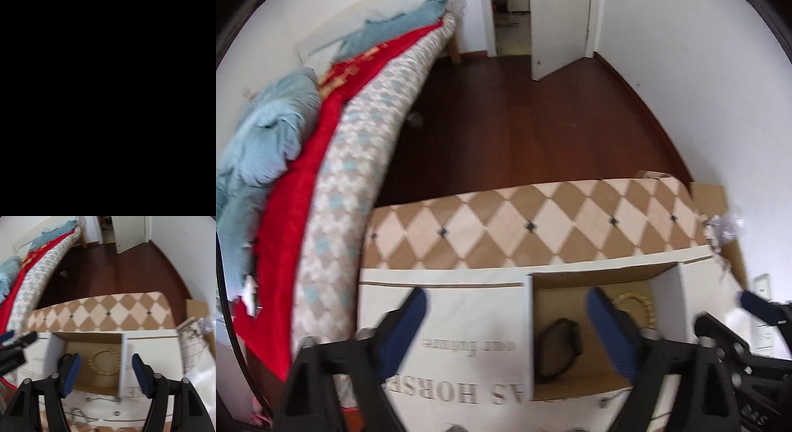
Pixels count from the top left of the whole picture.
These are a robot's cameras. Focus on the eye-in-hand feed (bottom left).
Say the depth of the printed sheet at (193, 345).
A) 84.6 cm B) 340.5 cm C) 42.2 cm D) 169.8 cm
C)
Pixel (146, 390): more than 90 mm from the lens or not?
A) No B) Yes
A)
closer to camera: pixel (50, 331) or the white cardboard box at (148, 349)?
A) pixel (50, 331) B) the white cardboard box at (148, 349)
B)
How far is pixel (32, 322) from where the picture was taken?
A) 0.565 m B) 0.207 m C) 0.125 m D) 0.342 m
D)
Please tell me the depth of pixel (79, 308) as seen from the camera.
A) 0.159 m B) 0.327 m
B)
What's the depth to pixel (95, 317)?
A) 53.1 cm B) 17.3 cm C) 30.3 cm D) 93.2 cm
C)
